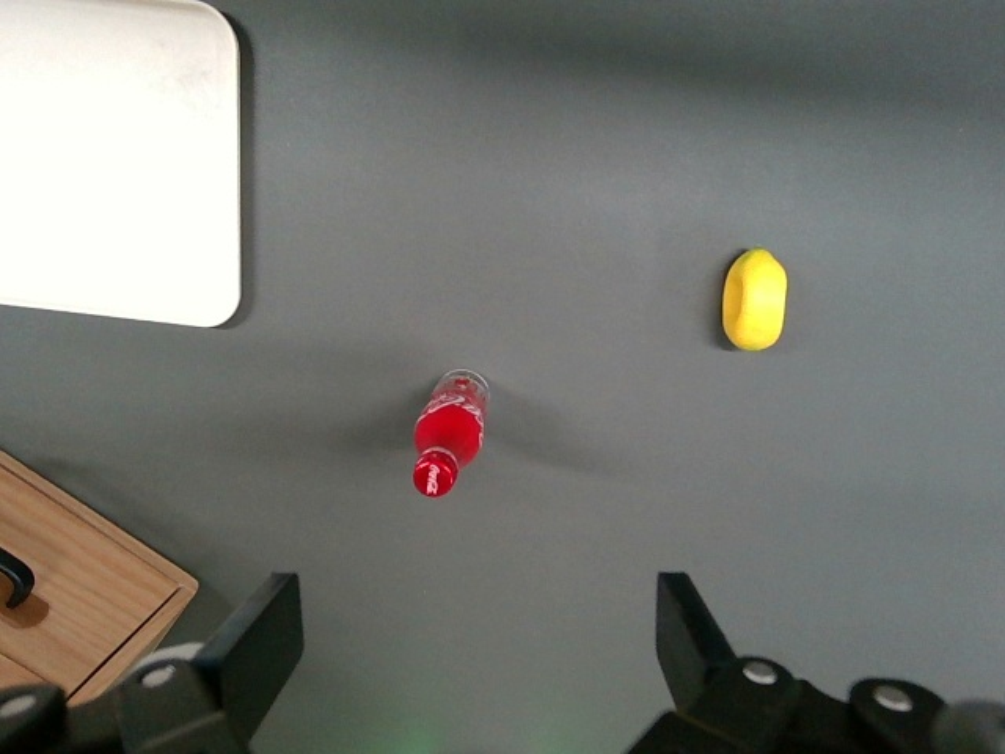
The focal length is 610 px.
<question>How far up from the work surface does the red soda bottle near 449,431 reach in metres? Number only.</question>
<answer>0.188</answer>
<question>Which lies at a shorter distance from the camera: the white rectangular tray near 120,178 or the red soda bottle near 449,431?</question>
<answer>red soda bottle</answer>
